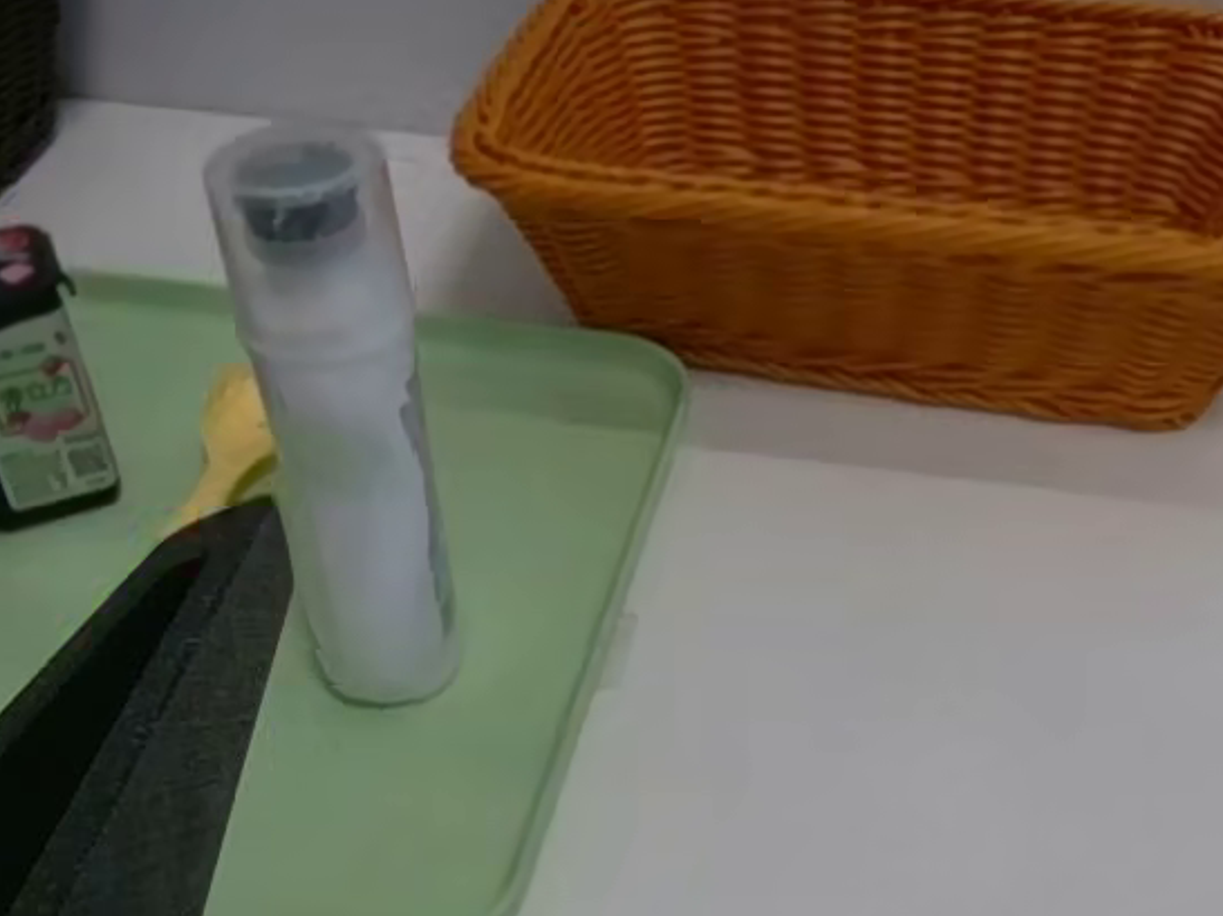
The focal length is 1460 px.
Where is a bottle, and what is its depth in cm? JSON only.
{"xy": [299, 184], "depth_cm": 29.5}
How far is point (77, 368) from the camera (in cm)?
42.1
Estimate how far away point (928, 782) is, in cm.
38.4
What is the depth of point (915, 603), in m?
0.434
